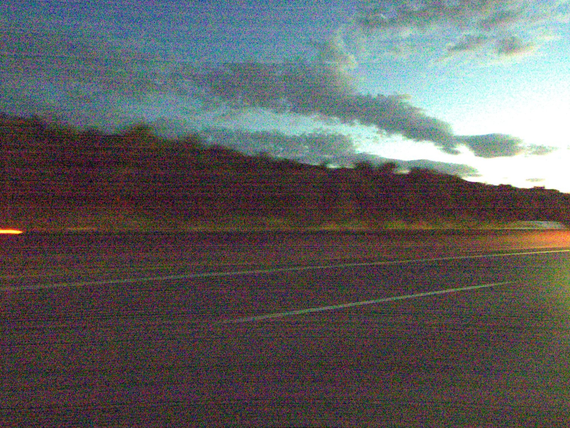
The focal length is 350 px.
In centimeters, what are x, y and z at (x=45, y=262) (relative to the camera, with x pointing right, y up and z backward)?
(-524, -103, -794)

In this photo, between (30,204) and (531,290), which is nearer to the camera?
(531,290)

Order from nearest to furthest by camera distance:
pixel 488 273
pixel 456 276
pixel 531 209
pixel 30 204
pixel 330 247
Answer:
pixel 456 276 → pixel 488 273 → pixel 330 247 → pixel 30 204 → pixel 531 209

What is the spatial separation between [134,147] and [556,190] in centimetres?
8527

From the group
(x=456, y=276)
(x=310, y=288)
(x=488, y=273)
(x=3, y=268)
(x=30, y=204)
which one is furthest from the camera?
(x=30, y=204)

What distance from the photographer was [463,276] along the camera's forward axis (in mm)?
8515

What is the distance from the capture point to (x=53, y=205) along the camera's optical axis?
30.1 metres

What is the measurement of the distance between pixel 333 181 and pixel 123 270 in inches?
1544

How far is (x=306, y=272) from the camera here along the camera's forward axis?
8.87 meters

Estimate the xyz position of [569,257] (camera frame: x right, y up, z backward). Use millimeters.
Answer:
(11006, -1628, -13046)

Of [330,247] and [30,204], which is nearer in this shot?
[330,247]

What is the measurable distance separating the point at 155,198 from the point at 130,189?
2478 mm

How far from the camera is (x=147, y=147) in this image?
33686 millimetres

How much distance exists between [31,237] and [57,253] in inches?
25.3

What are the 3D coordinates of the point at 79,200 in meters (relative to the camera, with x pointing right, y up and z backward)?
(-17.80, 1.07, -31.41)

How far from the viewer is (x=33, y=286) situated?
6882 mm

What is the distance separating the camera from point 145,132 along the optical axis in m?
34.3

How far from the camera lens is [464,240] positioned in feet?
48.8

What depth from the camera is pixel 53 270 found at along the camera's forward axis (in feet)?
26.1

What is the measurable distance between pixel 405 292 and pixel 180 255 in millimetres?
5728

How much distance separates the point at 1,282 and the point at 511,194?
7450 centimetres

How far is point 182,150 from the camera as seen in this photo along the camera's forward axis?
36750 millimetres

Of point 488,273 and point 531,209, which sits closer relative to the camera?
point 488,273
